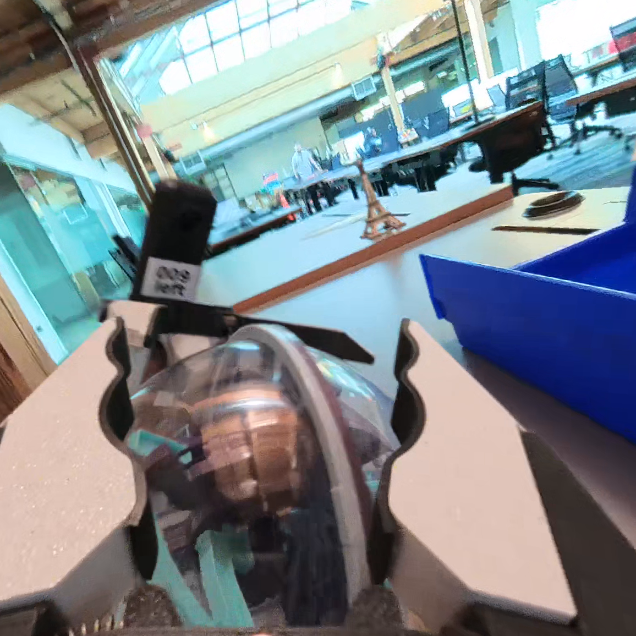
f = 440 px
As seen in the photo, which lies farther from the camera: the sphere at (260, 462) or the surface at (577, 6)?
The surface at (577, 6)
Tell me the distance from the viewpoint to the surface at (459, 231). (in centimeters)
91.7 cm
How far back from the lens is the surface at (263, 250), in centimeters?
164.6 cm
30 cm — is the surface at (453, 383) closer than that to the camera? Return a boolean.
True
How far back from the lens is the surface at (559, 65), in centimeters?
459.4 cm
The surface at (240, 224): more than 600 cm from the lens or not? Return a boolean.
False
